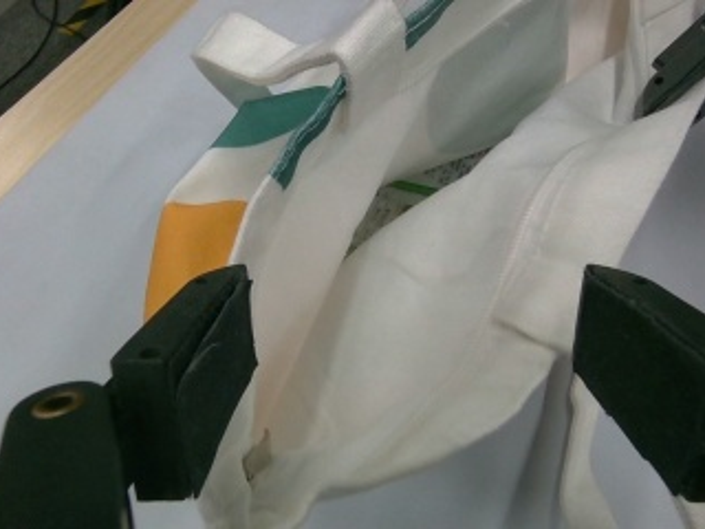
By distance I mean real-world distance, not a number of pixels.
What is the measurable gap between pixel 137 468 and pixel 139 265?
0.219 metres

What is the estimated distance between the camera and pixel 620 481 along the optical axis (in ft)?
0.736

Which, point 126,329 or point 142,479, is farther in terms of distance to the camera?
point 126,329

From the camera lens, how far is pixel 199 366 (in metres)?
0.074

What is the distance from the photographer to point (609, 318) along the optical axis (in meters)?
0.085

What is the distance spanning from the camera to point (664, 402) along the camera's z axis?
2.81 inches

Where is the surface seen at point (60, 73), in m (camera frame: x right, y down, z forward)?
(-0.214, -0.140, 0.355)

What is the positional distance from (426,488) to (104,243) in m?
0.217

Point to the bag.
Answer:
(472, 221)

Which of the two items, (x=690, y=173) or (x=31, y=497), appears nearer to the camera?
(x=31, y=497)

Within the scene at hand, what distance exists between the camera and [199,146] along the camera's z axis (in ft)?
1.015

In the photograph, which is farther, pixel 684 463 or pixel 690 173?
pixel 690 173

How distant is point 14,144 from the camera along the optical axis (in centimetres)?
31.9

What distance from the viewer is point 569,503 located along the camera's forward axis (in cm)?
21.9

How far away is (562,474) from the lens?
8.87 inches

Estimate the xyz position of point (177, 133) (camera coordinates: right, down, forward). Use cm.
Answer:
(-11.4, -8.6, 31.4)

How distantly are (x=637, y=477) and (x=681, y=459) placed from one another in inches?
7.74

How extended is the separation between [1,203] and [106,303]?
99mm
